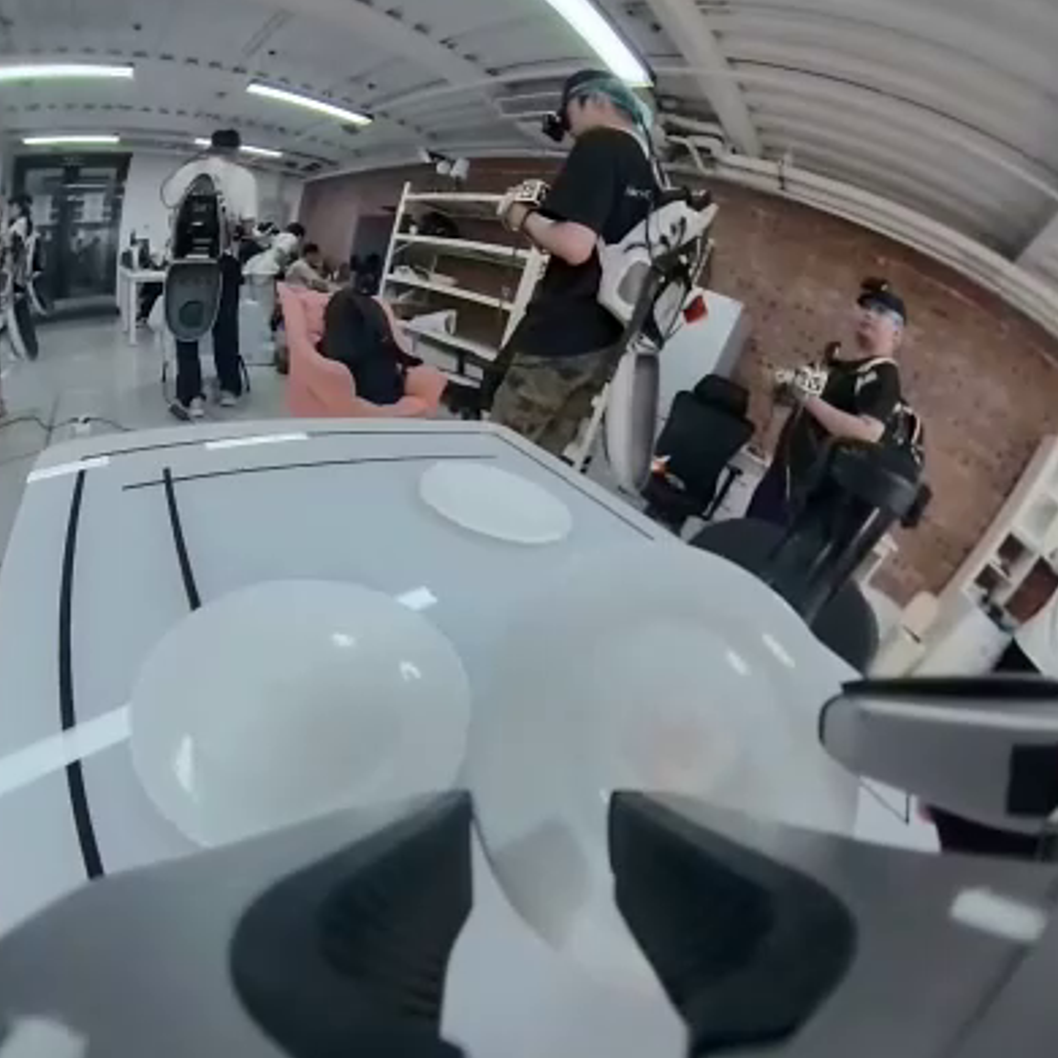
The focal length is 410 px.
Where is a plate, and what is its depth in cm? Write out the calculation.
Pixel: (478, 497)
Edges: (423, 474), (567, 531)
Span in the image = √((567 − 423)² + (531 − 474)²) = 155 px
True span ≈ 15.2 cm
Depth = focal length × true span / span in the image = 410 × 15.2 / 155 = 40.2 cm
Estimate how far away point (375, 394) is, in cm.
168.0
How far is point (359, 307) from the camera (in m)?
1.485
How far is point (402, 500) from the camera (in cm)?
34.6
